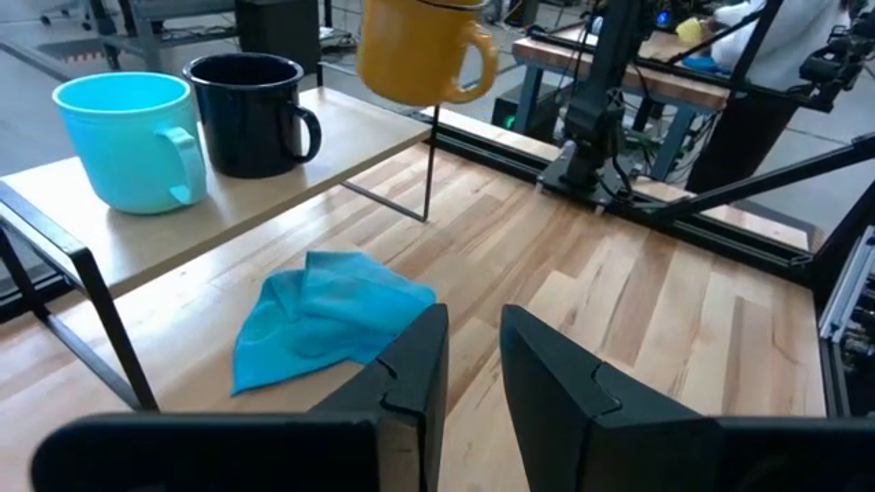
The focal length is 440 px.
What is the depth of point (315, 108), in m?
0.568
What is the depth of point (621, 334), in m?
0.521
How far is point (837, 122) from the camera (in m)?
3.356
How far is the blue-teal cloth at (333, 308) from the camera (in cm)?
45.2
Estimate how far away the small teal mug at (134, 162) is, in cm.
35.4
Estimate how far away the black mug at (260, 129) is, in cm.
44.0
